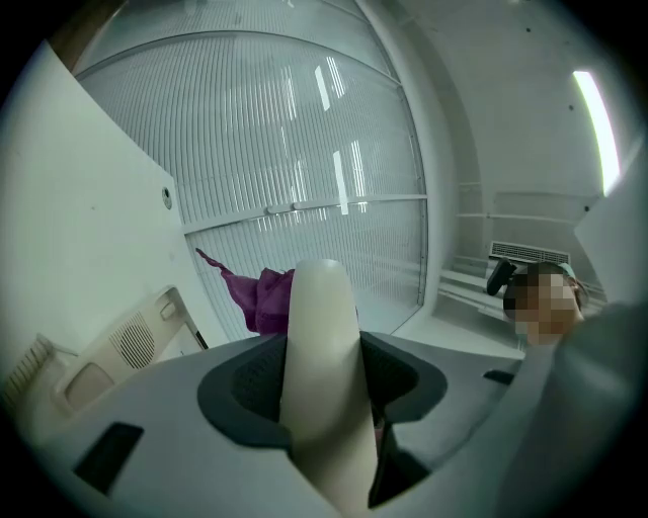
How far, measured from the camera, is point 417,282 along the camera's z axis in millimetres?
1319

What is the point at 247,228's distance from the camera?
1.794 feet

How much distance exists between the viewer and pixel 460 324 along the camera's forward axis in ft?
4.560

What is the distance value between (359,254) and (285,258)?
432 mm

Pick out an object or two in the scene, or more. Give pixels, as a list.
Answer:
- cream telephone handset (319,374)
- cloth (258,297)

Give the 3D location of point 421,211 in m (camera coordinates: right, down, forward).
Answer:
(0.851, -0.401, 1.189)

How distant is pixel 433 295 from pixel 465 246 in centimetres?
93.6

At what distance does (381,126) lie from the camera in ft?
2.687

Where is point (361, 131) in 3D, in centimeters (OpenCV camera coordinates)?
(21.9, -75.2, 74.3)

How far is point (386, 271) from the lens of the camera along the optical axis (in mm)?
1019

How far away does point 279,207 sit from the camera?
1.871 feet

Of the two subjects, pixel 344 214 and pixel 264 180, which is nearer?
pixel 264 180

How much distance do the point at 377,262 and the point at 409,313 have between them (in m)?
0.805

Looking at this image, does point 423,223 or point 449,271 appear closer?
point 423,223

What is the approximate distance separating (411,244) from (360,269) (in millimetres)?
595

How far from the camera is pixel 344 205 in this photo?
29.75 inches

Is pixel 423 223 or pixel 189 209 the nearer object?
pixel 189 209

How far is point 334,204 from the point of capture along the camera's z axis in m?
0.708
